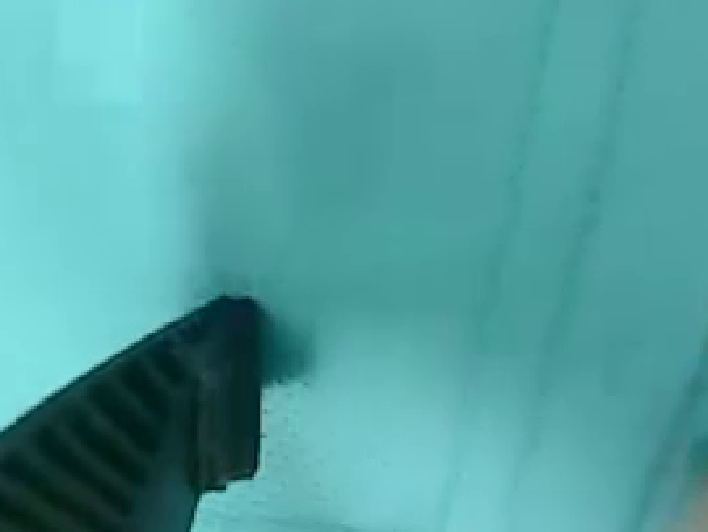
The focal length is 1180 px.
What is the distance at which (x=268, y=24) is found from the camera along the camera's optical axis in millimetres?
114

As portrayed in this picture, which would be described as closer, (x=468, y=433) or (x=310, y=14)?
(x=310, y=14)

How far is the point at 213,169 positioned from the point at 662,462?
5.8cm

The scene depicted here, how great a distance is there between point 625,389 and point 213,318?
0.044 m

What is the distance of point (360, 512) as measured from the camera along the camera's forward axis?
141 mm

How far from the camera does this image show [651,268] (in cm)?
12.0

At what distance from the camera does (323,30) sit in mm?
113

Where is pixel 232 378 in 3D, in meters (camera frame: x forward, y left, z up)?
(0.122, 0.012, -0.011)

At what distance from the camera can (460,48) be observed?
0.113 meters

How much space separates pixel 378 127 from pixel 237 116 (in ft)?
0.048

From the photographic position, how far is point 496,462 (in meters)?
0.134

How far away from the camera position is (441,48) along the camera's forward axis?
11.3cm

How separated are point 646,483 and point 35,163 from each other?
7.4 centimetres

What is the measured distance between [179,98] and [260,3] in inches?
0.53

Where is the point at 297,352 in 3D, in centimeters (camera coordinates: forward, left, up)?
(13.2, 0.6, -0.9)

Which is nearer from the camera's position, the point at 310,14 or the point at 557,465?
the point at 310,14

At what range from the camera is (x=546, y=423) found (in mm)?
131

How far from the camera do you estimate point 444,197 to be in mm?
120

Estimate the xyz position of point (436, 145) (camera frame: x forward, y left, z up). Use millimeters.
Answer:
(118, -8, 12)

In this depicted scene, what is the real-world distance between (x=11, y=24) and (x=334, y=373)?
5.1cm
